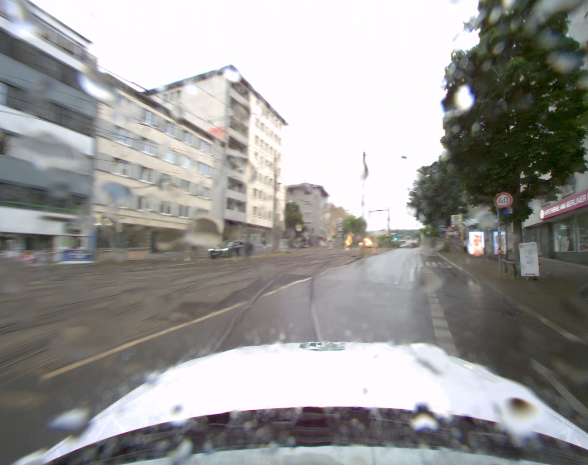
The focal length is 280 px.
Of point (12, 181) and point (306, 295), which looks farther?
point (12, 181)

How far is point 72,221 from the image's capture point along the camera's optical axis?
22.3 m

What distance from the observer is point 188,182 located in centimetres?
3292

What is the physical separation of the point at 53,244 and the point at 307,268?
19494 millimetres

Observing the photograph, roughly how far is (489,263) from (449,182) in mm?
18724

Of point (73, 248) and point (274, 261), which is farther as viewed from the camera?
point (73, 248)

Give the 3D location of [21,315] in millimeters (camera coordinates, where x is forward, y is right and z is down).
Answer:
(6144, -5427, 1653)

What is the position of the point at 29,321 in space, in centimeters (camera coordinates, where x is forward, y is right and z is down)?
(571, -490, 164)

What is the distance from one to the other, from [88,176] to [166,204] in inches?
290

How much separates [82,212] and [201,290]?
67.2 ft

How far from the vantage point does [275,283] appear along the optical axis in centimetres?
971

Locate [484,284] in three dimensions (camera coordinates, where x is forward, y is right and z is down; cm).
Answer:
(915, 662, 176)

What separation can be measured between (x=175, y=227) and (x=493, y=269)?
94.1 feet

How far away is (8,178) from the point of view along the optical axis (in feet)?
63.2

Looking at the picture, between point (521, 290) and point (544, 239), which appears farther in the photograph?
point (544, 239)

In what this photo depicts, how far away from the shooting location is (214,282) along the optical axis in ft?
33.0

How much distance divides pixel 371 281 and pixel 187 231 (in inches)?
1090

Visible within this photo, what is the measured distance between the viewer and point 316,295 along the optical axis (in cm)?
754

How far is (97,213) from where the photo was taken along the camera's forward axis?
2395cm

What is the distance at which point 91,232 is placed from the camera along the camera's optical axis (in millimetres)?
23535

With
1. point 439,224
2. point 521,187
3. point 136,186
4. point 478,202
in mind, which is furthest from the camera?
point 439,224

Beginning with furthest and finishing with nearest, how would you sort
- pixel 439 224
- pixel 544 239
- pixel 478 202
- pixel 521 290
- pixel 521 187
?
pixel 439 224, pixel 544 239, pixel 478 202, pixel 521 187, pixel 521 290

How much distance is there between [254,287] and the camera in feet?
29.1
